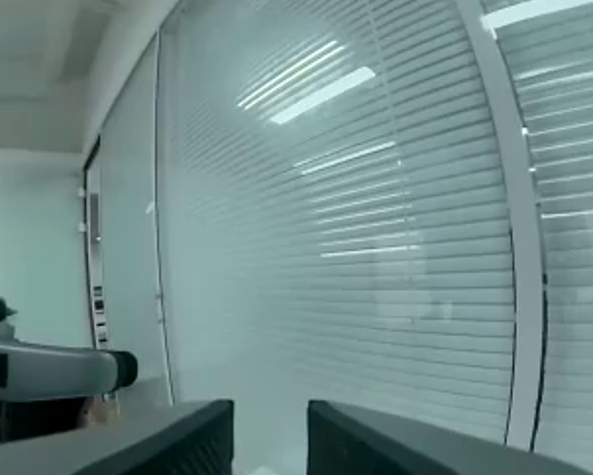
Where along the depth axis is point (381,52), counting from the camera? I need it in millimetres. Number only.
493
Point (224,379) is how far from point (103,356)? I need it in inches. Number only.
28.9
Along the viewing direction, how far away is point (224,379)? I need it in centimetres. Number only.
77.7
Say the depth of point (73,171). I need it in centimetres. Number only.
249.0
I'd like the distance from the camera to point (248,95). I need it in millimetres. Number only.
733
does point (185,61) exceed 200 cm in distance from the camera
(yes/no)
no
